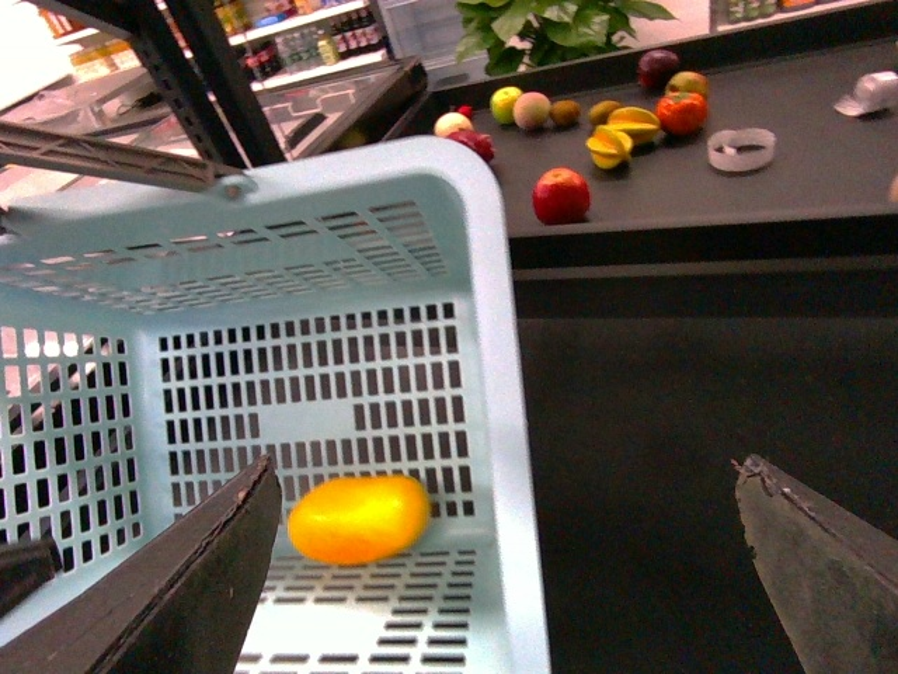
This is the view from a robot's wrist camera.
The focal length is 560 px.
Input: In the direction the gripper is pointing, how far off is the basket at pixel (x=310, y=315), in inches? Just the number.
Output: 13.2
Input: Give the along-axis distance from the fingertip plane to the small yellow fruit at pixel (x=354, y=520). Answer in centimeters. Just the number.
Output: 20.9
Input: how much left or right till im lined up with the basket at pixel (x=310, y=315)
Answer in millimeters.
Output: left: 123
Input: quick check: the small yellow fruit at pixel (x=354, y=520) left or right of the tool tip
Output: left
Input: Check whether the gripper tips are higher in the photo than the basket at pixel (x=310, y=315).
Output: no
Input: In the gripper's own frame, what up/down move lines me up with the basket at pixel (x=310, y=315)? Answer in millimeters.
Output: down: 141
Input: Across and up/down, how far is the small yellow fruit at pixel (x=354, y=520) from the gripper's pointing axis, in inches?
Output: left: 3.0, down: 9.6
